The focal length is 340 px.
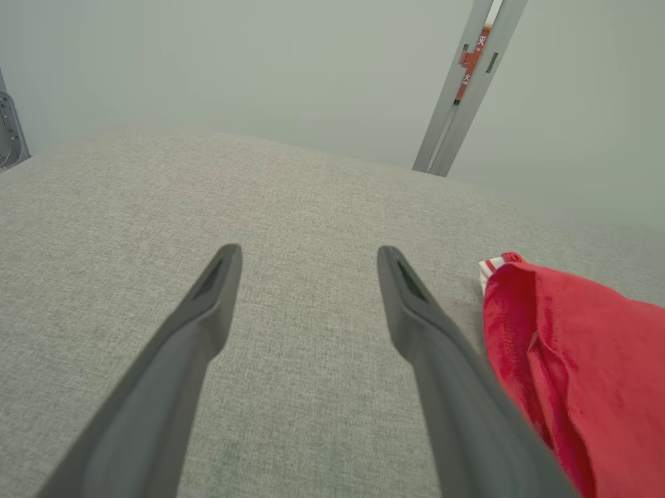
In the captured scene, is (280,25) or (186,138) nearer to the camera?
(186,138)

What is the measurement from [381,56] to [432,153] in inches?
9.11

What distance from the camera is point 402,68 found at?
64.8cm

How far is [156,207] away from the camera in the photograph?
0.877 feet

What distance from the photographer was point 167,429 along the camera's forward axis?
0.059 metres

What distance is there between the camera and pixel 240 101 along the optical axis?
0.695 meters

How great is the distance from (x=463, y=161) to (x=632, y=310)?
1.956ft

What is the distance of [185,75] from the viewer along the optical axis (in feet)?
2.185

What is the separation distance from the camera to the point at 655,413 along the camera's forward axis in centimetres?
16.9

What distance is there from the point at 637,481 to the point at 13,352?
0.993 feet

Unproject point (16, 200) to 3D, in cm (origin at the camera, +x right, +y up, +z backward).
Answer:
(-26.3, 4.0, -24.8)

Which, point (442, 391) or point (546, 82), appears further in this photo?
point (546, 82)

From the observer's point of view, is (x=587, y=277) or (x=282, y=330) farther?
(x=587, y=277)

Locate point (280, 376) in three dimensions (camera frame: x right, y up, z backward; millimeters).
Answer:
(-28, -70, -184)

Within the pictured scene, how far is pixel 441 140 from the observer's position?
73.1 centimetres

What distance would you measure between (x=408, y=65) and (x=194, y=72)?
433 mm

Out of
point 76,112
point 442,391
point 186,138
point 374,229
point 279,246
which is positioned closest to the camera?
point 442,391

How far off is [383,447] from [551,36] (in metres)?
0.729

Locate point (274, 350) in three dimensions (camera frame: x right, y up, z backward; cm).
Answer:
(-3.4, -5.8, -19.4)

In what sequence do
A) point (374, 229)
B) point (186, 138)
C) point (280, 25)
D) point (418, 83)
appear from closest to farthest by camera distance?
point (374, 229), point (186, 138), point (280, 25), point (418, 83)

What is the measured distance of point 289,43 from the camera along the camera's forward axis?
0.627m

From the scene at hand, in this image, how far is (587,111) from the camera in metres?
0.671

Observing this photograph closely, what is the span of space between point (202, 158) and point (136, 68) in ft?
1.648
